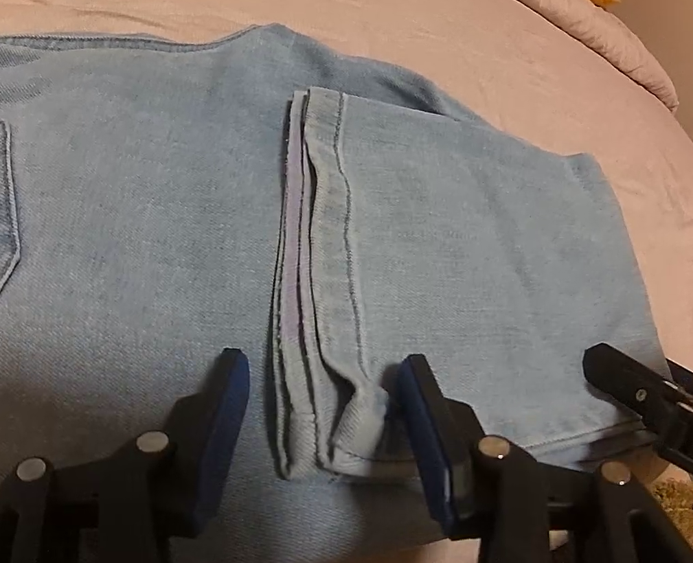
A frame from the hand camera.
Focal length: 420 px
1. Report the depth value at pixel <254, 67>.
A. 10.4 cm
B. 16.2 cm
B. 16.2 cm
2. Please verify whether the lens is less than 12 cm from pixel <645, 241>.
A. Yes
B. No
B. No
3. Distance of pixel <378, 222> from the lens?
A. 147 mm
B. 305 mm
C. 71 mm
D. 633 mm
A. 147 mm
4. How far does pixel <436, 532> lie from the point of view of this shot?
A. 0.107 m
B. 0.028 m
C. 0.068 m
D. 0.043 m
A. 0.107 m
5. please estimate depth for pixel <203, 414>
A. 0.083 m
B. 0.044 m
A. 0.083 m
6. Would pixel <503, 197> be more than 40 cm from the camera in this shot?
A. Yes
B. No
B. No
